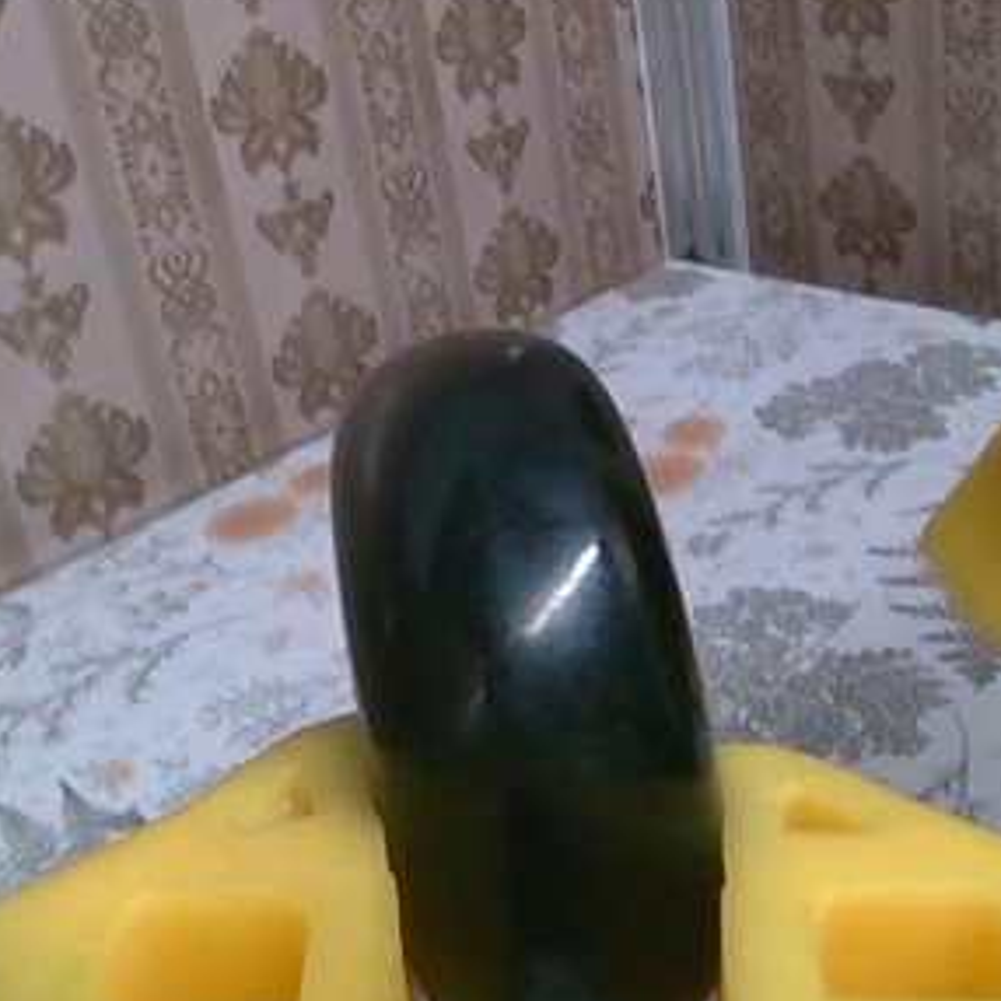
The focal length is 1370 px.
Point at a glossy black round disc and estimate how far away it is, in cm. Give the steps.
Position in the image: (526, 733)
Edge pixels: (371, 733), (697, 667)
Span in pixels = sqrt((697 - 371)^2 + (733 - 667)^2) = 333 px
Actual span ≈ 1.8 cm
Distance from the camera = focal length * actual span / span in pixels = 1370 * 1.8 / 333 = 7.4 cm
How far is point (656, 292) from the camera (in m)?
0.803
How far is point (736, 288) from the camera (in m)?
0.792
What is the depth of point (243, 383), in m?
0.693
